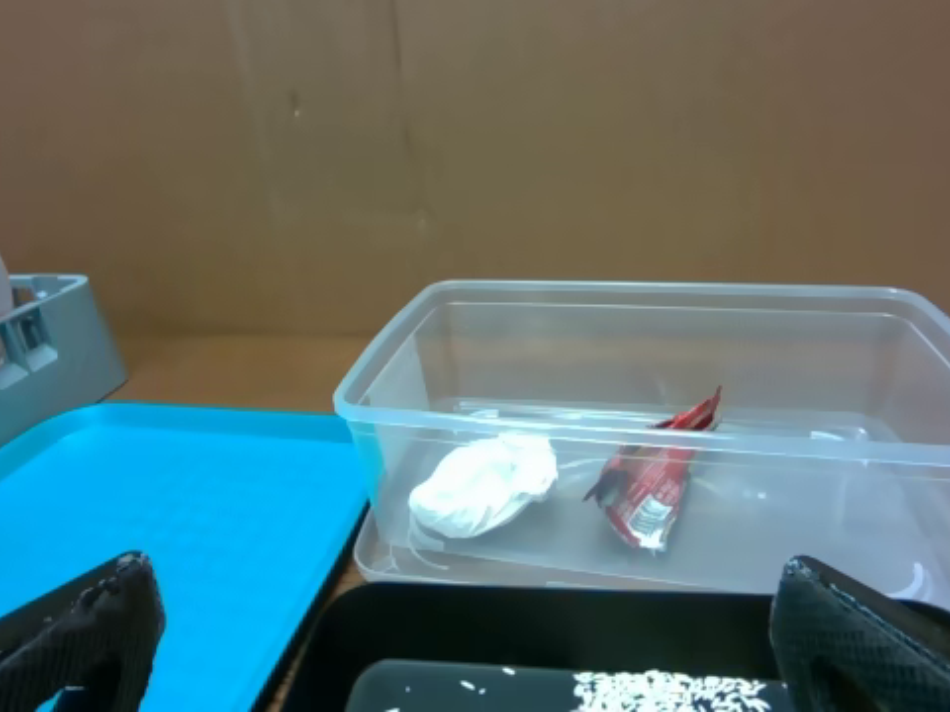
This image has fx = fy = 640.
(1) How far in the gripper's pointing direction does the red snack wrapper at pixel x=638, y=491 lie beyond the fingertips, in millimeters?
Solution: 177 millimeters.
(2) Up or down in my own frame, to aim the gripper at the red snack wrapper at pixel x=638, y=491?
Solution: Down.
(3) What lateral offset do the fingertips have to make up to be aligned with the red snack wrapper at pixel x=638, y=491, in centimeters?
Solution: Right by 8.1 centimeters.
